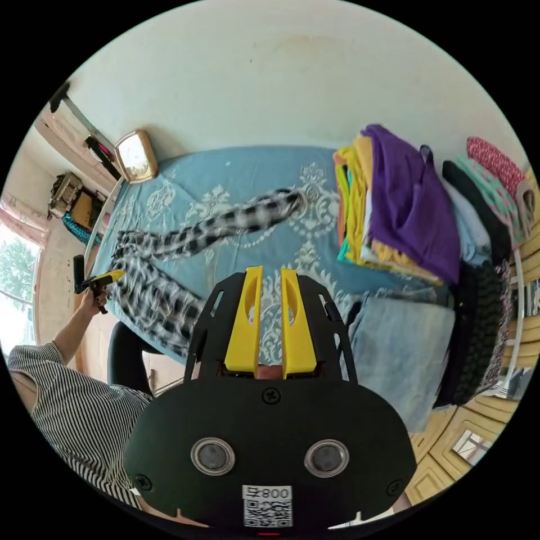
What's the camera's distance to the spot at x=133, y=248? Roughly is fine. Tell me briefly.
Answer: Somewhere near 60 cm.
How far apart, point to point, are the spot at x=233, y=360 and the spot at x=266, y=198? Roughly is fine. Tell me briefly.
Answer: 57 cm or so.
Quick check: how far is the spot at x=133, y=248 from the spot at x=160, y=341? Roughly is fine. Answer in a sentence.
Answer: I get 49 cm.
From the camera, how far is the spot at x=266, y=198? Roughly is fine. Tell me briefly.
Answer: Roughly 54 cm.
Estimate the distance between the camera and the spot at x=233, y=360. Roughly is fine. Tell me briefly.
Answer: Approximately 6 cm.
